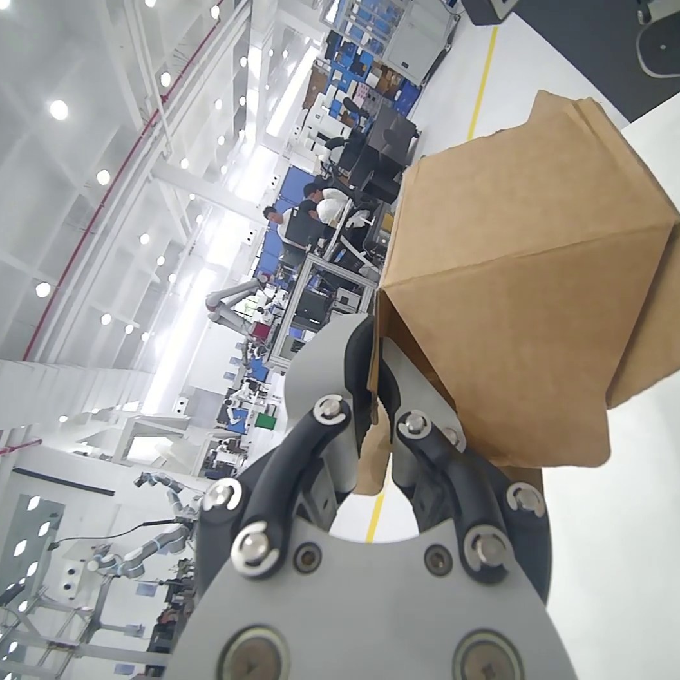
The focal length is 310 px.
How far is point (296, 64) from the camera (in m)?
6.100
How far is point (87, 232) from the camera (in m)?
4.976
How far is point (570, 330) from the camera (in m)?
0.090
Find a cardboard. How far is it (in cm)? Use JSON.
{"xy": [545, 286], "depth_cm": 8.8}
